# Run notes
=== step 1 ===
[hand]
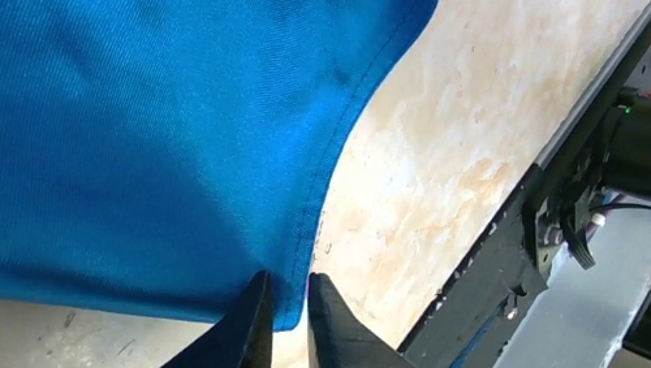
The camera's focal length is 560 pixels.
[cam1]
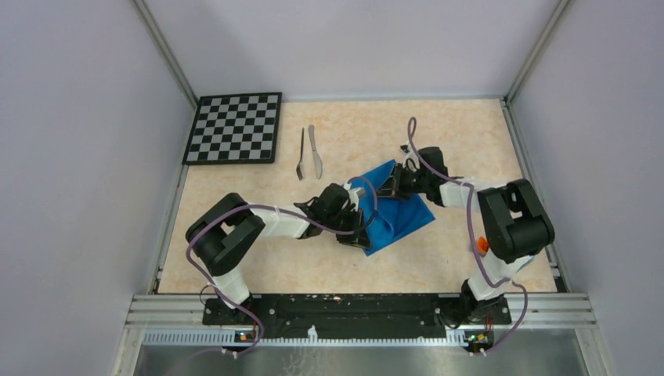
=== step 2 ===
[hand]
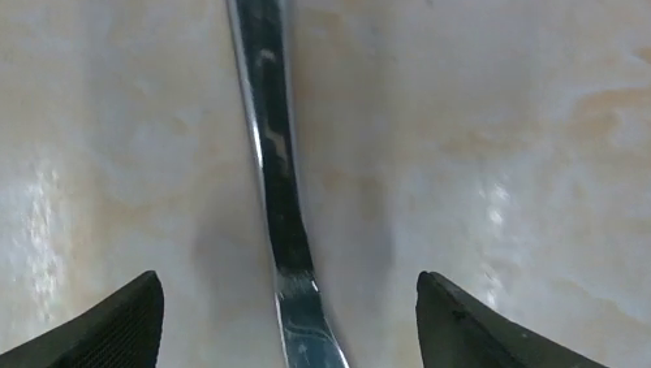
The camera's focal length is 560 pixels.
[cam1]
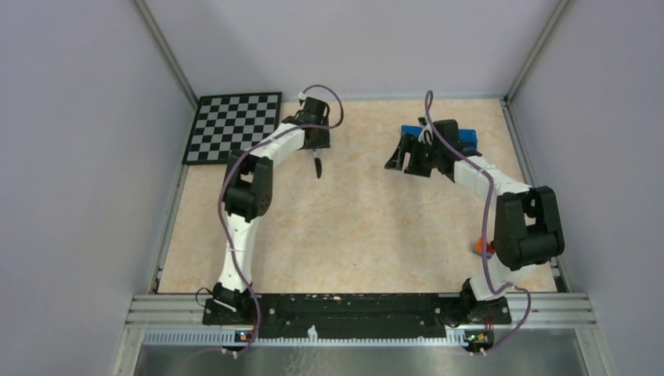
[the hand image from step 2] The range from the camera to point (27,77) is 15.3 centimeters.
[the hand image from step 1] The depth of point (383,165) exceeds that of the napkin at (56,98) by 9.6 centimeters.
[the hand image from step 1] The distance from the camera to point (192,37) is 12.5 centimeters.
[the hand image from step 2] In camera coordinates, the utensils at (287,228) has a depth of 16.3 centimeters.
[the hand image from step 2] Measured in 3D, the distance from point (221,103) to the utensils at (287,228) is 4.0 centimeters.
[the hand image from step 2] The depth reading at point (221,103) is 15.7 centimeters.
